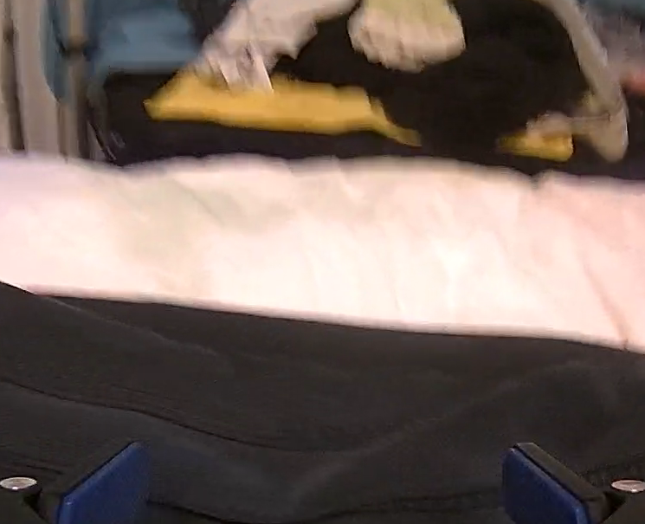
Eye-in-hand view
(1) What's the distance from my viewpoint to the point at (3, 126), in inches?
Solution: 44.7 in
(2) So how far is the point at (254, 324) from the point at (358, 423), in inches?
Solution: 2.5 in
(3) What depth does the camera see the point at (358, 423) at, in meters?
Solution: 0.222 m
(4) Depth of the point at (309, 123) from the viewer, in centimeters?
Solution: 91.7 cm
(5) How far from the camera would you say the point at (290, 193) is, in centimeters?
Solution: 43.2 cm
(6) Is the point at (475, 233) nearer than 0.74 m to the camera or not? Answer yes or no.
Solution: Yes
